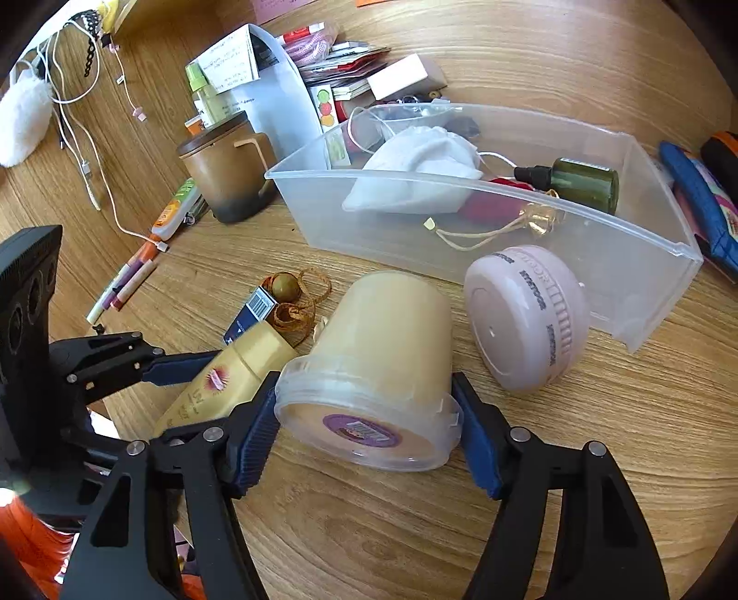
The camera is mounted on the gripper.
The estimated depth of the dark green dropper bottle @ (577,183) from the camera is 5.9 in.
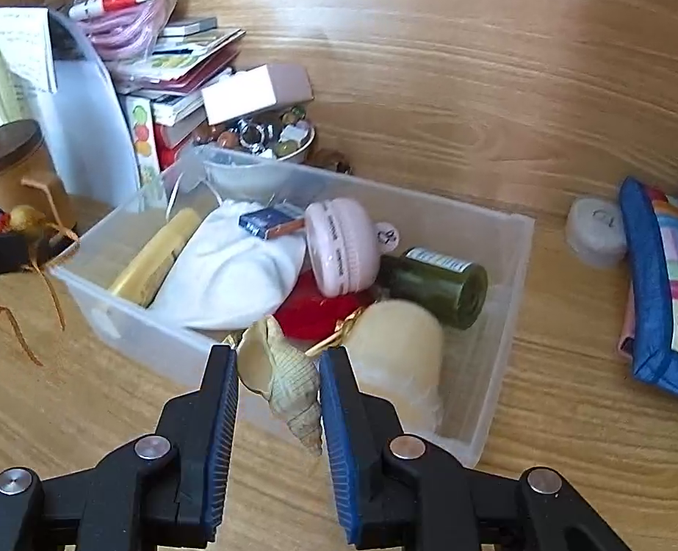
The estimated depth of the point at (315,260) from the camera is 11.0 in.
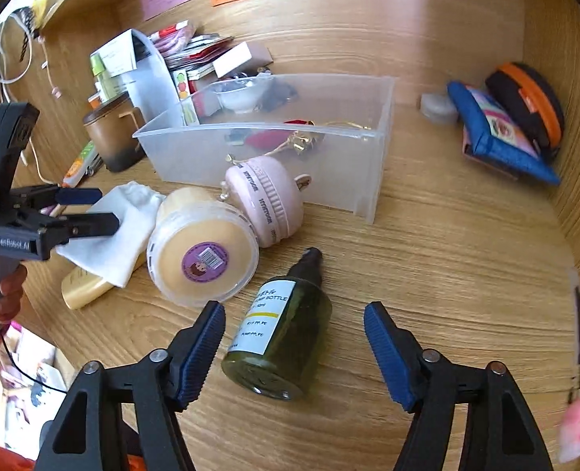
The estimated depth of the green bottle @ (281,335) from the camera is 3.9 in.
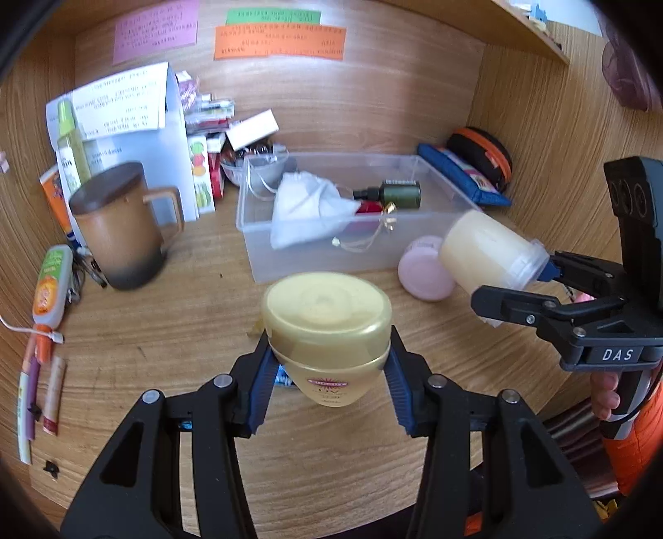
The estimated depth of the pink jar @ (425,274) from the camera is 8.9 in.
